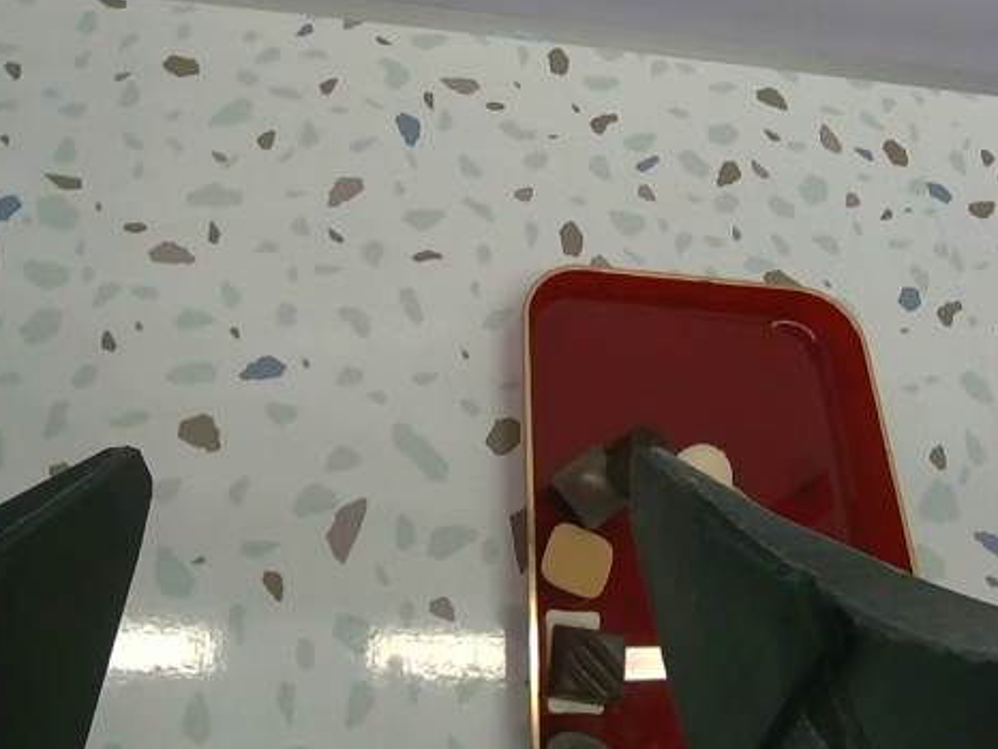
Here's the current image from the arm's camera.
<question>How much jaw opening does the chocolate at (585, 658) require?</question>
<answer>2.7 centimeters</answer>
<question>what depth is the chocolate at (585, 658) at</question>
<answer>30.9 centimeters</answer>
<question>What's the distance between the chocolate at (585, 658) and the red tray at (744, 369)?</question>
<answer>16.9 centimeters</answer>
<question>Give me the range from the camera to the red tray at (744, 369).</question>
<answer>40.4 centimeters</answer>
